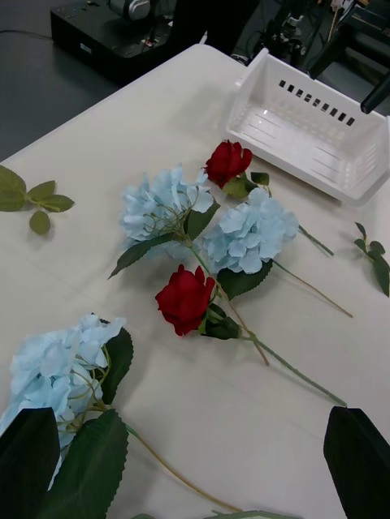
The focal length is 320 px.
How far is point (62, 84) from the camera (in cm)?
190.8
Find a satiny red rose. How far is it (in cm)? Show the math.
Location: (184, 302)
Opposite edges: (169, 321), (204, 275)
Span in the image = sqrt((204 - 169)^2 + (321 - 275)^2) = 58 px
Physical span ≈ 7.9 cm
Distance = focal length * physical span / span in the image = 320 * 7.9 / 58 = 43.6 cm
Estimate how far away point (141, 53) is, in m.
1.948
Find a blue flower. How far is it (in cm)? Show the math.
Location: (256, 231)
Opposite edges: (213, 271), (280, 204)
Span in the image = sqrt((280 - 213)^2 + (271 - 204)^2) = 95 px
Physical span ≈ 14.9 cm
Distance = focal length * physical span / span in the image = 320 * 14.9 / 95 = 50.2 cm
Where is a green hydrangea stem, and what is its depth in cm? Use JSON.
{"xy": [268, 350], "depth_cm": 46.2}
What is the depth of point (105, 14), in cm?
208.2
